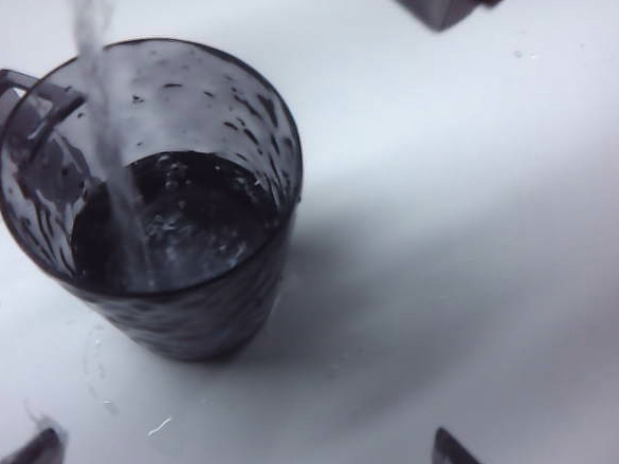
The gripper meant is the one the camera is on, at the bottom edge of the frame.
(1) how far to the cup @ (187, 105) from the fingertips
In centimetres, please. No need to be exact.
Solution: Close to 11 centimeters.
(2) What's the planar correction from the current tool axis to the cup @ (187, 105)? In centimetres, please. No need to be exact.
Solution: It's 2 centimeters left and 5 centimeters up in the gripper's frame.
